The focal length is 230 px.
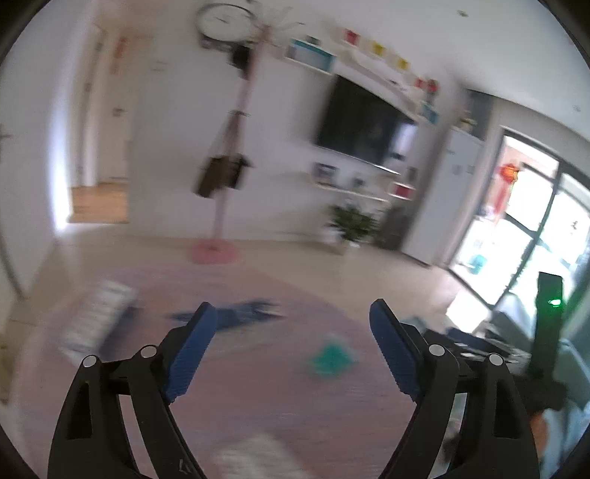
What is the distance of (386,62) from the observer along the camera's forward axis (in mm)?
1499

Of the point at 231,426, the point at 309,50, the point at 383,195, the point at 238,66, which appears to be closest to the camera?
the point at 231,426

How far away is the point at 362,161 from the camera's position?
6.563ft

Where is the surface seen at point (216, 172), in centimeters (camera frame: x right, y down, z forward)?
(-46.0, -39.6, 125.9)

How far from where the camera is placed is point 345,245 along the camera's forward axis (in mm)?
2127

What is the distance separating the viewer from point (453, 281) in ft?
7.98

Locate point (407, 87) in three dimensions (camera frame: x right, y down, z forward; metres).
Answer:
(1.109, -1.512, 1.714)

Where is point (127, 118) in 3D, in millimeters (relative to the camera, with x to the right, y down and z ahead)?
(-2088, -1530, 2010)

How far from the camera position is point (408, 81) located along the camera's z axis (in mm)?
1674

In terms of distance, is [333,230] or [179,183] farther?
[333,230]

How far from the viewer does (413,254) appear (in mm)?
2581

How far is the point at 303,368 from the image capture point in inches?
10.47

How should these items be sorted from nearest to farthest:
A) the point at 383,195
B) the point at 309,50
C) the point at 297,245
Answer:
1. the point at 309,50
2. the point at 297,245
3. the point at 383,195

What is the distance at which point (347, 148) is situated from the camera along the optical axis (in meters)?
1.81

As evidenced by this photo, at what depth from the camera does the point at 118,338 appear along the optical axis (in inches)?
8.23

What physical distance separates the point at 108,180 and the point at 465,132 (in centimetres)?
445.6

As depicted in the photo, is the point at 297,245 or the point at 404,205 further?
the point at 404,205

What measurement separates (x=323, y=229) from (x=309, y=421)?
6.768 feet

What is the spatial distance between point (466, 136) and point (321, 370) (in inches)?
110.71

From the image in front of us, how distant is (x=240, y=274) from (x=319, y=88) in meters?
1.65

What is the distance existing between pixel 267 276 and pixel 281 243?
5.356ft

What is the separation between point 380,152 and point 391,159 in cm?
19.0

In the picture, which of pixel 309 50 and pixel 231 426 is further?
pixel 309 50
